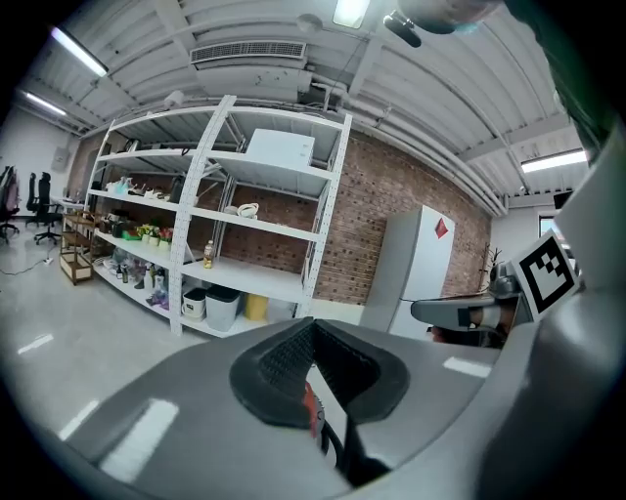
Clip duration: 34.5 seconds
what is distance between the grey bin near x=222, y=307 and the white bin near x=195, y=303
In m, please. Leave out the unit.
0.227
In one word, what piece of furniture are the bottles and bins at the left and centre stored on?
Shelves
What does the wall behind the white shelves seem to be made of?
The wall seems to be made of brick.
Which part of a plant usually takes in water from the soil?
The roots
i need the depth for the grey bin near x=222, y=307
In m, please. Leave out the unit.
0.863
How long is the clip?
34.5 seconds
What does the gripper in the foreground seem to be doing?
Holding or reaching for something
